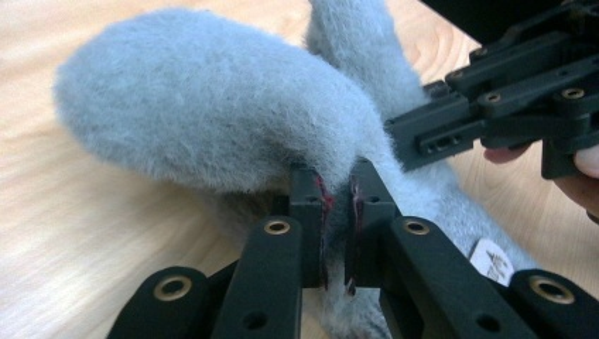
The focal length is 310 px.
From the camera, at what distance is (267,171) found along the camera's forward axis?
0.10 m

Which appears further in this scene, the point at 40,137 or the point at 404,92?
the point at 40,137

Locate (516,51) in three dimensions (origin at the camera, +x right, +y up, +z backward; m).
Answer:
(0.091, 0.049, -0.126)

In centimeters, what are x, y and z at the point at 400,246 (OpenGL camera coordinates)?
(2.1, -1.6, -6.4)

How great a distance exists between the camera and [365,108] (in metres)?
0.10

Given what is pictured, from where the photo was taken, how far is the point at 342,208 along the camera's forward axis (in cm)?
9.2

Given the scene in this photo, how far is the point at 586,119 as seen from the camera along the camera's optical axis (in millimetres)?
97

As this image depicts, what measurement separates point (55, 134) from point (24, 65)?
0.06 meters

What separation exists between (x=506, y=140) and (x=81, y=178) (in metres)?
0.20

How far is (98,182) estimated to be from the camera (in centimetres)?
16.0

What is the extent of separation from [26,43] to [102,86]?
0.495ft

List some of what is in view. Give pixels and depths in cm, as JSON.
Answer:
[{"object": "grey fleece", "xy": [214, 119], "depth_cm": 9.0}]

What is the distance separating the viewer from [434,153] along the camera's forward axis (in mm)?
103

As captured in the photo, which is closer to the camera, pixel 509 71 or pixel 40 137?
pixel 509 71

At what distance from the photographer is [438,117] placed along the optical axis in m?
0.10

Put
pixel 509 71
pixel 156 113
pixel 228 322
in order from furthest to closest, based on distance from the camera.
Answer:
pixel 509 71, pixel 156 113, pixel 228 322

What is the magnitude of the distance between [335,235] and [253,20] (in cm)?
23.4

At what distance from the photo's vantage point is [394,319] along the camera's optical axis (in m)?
0.07
